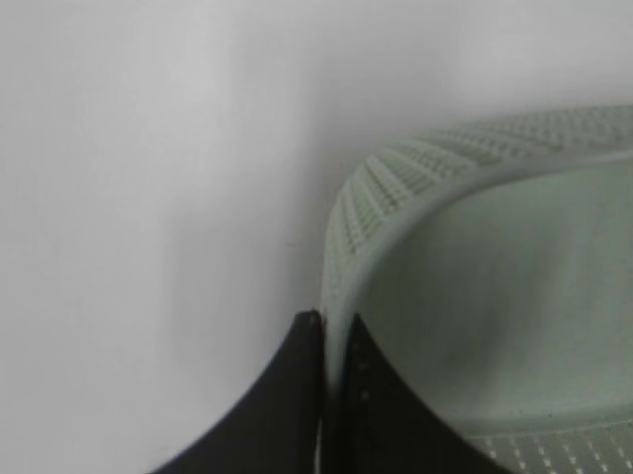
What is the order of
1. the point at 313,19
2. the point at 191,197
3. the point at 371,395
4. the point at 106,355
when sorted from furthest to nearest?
1. the point at 106,355
2. the point at 191,197
3. the point at 313,19
4. the point at 371,395

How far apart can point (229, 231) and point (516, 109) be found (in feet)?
0.381

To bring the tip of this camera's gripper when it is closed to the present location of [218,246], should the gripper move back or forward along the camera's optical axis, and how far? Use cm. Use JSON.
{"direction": "forward", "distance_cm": 7.4}

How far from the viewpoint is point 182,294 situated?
202mm

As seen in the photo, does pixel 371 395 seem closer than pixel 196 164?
Yes

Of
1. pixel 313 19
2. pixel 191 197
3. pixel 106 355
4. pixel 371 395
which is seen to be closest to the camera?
pixel 371 395

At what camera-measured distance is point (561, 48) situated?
6.62 inches

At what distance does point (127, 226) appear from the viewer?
7.61 inches

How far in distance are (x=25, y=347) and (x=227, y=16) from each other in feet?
0.535

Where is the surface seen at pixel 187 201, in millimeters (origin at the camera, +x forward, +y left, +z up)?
(189, 51, 8)

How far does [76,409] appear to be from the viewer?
220mm

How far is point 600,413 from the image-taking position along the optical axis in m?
0.206

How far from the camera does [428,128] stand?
0.583ft

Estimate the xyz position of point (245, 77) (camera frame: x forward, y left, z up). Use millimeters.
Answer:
(175, 26, 53)

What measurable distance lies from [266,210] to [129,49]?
0.075 meters

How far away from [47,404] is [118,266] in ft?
0.258

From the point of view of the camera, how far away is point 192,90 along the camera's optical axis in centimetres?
17.7

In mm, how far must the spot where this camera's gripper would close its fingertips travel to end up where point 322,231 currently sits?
76

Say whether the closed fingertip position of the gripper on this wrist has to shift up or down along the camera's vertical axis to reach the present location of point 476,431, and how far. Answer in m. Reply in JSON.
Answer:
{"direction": "down", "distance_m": 0.054}

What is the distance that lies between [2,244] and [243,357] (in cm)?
10.8

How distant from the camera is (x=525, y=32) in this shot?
16.7cm

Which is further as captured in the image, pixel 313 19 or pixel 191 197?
pixel 191 197

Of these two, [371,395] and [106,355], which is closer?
[371,395]

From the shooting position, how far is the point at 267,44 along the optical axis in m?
0.172

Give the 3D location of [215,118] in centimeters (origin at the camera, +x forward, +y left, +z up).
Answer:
(18.0, 3.9, 3.9)

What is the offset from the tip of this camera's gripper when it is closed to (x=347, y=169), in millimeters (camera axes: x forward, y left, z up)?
(63, -8, 53)
